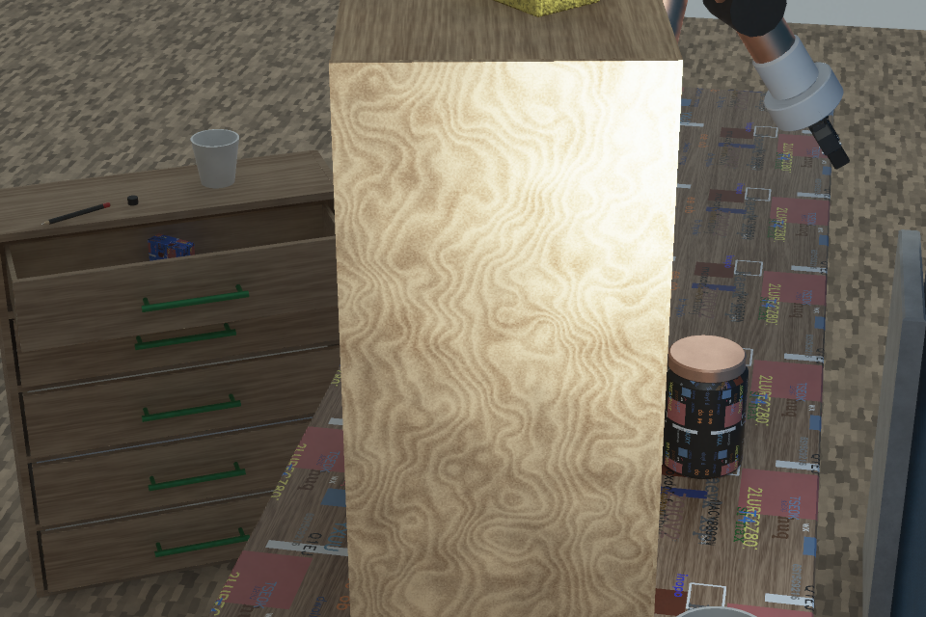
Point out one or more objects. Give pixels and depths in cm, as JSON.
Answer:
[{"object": "jar", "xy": [705, 407], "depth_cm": 182.3}]

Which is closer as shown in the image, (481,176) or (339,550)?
(481,176)

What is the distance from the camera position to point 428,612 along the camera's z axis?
4.995 ft

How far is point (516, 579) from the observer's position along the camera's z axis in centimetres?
150.8

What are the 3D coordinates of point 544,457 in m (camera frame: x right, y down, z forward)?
(0.064, 0.118, 1.456)

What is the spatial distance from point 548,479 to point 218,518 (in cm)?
181.6

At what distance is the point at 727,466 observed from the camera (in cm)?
186.1

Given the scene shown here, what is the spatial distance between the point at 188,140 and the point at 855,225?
181.5 centimetres

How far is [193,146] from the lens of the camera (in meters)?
2.998

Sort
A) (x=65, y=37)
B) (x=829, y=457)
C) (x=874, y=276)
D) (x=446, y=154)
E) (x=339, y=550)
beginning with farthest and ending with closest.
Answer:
(x=65, y=37) > (x=874, y=276) > (x=829, y=457) > (x=339, y=550) > (x=446, y=154)

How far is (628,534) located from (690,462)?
0.379 meters

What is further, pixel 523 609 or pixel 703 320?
pixel 703 320

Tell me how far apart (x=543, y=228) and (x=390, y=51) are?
172 millimetres

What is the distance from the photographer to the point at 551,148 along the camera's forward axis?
1.337 meters

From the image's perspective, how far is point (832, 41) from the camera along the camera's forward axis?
578.0 centimetres

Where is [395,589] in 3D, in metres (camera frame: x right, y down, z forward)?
(-0.055, 0.231, 1.512)

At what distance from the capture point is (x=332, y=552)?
175.3 centimetres

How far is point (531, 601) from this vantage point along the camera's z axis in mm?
1518
